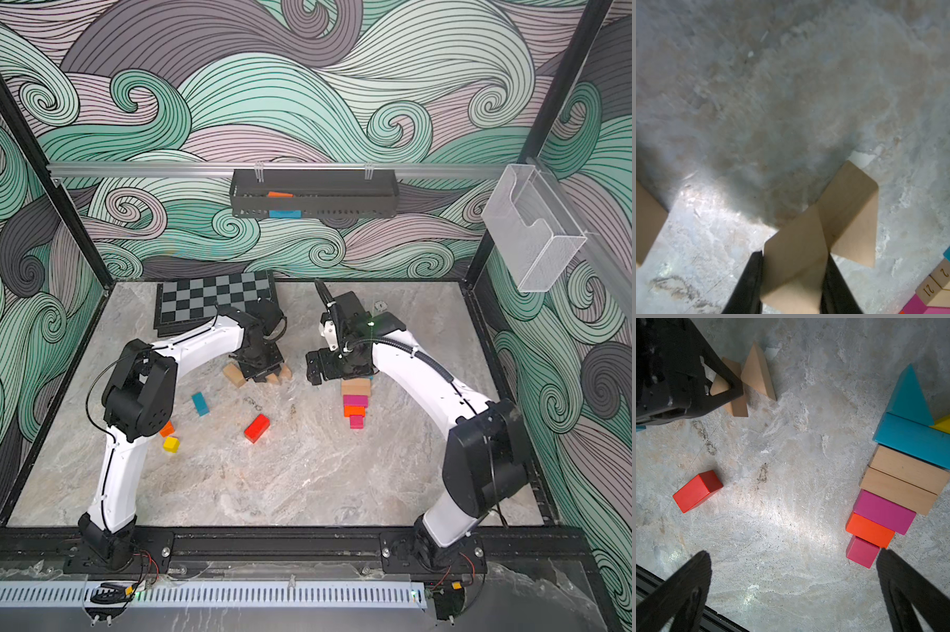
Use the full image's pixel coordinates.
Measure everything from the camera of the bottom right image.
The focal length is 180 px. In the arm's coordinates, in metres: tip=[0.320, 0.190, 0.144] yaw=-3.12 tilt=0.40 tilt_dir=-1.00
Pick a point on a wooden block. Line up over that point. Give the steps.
Wooden block: at (897, 492)
Going straight down, the gripper lands at: (816, 501)
Gap right in the image ~ 0.090 m
Gap up in the image ~ 0.019 m
Image right, in the arm's axes = (cos(yaw), sin(yaw)) = (cos(-3.12), sin(-3.12)) = (-1.000, -0.022)
Image up, in the arm's axes = (-sin(yaw), cos(yaw)) = (0.022, -1.000)
Move = gap right * image right + gap up * image up = 0.090 * (-1.000, -0.022) + 0.019 * (0.022, -1.000) = (-0.090, -0.021) m
Target = tip + move = (0.320, 0.190) + (-0.090, -0.021) = (0.230, 0.169) m
Distance to move = sqrt((-0.090)**2 + (-0.021)**2) = 0.092 m
Lined up before the move (within 0.02 m)? 0.092 >= 0.02, so no
